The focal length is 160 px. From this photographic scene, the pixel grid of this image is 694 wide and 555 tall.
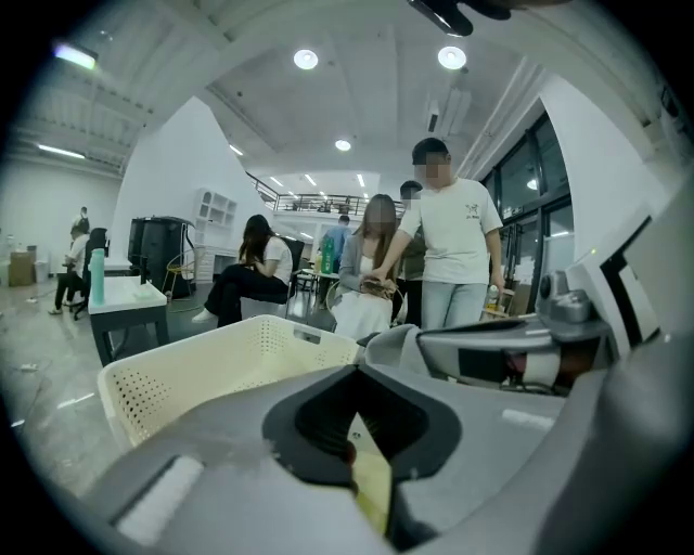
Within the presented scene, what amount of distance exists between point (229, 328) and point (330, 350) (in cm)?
21.6

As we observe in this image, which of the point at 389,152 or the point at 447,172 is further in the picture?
the point at 389,152

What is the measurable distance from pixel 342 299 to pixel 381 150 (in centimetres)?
592.8

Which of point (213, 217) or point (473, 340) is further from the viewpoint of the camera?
point (213, 217)

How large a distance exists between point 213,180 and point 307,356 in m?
4.07

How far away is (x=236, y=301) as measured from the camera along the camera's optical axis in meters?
1.12

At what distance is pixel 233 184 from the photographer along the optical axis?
9.721 feet

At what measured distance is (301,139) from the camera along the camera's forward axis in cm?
442.6

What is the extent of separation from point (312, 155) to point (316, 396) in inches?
278.84

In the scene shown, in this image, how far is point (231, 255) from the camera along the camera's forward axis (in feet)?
10.57

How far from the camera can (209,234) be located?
8.810ft

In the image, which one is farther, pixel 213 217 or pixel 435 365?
pixel 213 217

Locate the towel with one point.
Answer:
[373,483]

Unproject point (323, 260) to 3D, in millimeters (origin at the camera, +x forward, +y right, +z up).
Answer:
(1629, -282, 220)

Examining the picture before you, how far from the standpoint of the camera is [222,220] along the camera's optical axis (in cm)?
293.6

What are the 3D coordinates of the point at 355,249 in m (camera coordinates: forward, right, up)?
(1.014, 0.023, 0.205)

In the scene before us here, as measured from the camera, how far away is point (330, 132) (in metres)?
4.16

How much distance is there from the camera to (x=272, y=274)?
131.7cm
